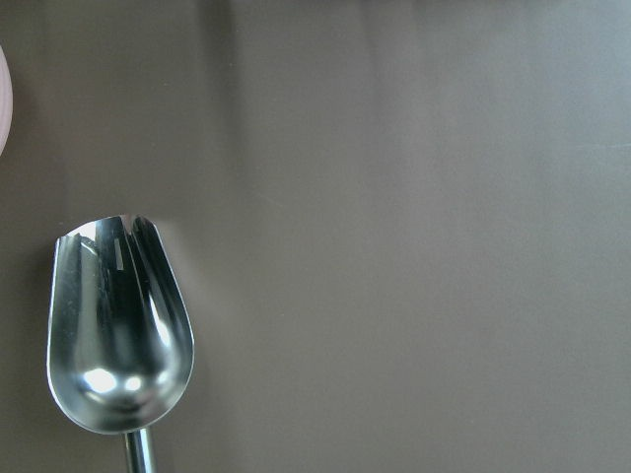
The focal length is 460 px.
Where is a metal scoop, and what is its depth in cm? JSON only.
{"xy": [119, 326], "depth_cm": 31.2}
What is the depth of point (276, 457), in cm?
34.9
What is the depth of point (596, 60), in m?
0.36
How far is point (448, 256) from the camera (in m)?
0.35
